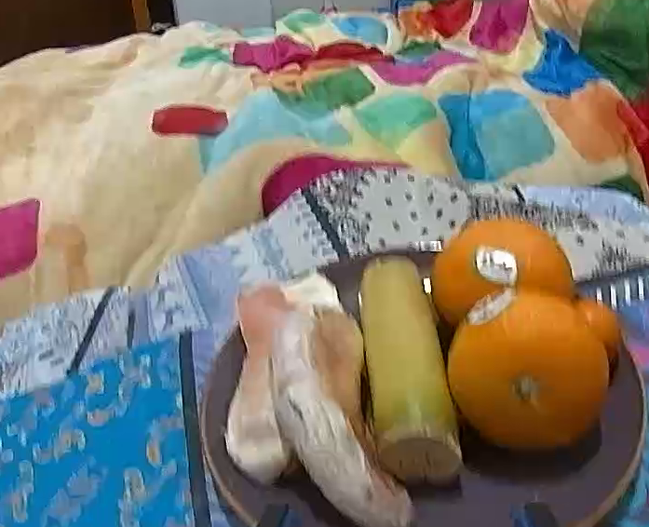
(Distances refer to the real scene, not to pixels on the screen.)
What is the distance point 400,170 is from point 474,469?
31.2cm

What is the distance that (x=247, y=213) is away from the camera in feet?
1.50

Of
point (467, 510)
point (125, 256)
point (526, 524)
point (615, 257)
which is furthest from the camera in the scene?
point (125, 256)

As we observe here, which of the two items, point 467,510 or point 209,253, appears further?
point 209,253

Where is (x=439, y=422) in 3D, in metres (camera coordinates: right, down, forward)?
(0.042, 0.057, 0.199)

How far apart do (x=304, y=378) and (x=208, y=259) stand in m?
0.26

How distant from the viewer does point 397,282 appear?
263 mm

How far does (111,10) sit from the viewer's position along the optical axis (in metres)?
2.20

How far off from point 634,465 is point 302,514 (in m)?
0.13

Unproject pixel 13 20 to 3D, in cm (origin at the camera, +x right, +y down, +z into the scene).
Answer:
(-138.7, -112.4, 210.3)

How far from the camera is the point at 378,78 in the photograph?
0.67 meters

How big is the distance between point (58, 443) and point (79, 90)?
1.990 ft

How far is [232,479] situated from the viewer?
0.691ft

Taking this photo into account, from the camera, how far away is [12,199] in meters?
0.52

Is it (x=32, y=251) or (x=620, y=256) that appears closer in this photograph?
(x=620, y=256)

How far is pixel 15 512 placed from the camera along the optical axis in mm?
230

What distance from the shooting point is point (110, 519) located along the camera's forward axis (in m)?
0.22

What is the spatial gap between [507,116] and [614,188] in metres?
0.14

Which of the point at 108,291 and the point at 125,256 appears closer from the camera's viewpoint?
the point at 108,291

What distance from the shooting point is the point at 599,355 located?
0.19m

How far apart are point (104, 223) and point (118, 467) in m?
0.29

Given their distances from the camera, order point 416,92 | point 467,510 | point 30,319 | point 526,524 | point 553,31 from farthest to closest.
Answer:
1. point 553,31
2. point 416,92
3. point 30,319
4. point 467,510
5. point 526,524

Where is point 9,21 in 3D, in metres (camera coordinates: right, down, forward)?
(-1.407, -1.123, 2.102)
